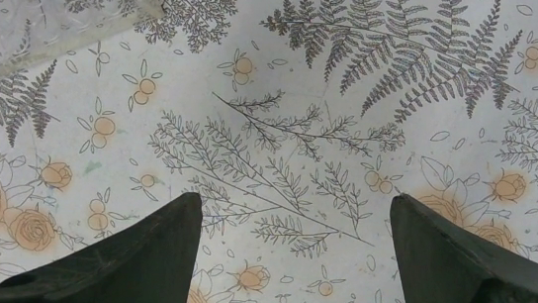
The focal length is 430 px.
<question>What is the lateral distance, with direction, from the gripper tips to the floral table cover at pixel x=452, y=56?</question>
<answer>About 3.8 in right.</answer>
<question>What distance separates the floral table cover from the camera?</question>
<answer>10.3 in from the camera.</answer>
